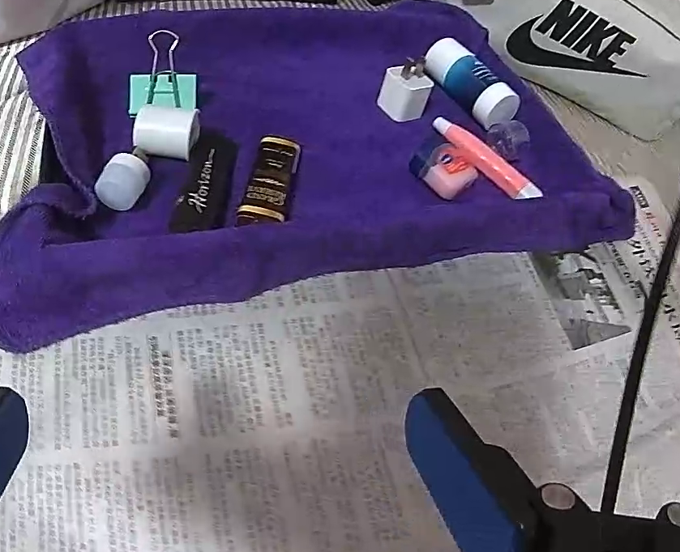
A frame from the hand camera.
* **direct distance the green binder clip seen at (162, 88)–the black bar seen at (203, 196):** 4 inches
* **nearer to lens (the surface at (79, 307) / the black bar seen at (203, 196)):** the surface at (79, 307)
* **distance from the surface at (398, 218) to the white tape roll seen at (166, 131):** 5 inches
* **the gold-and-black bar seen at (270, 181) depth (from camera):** 10 inches
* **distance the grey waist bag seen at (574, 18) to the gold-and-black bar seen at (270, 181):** 13 inches
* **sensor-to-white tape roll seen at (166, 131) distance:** 10 inches
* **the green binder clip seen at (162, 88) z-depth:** 11 inches
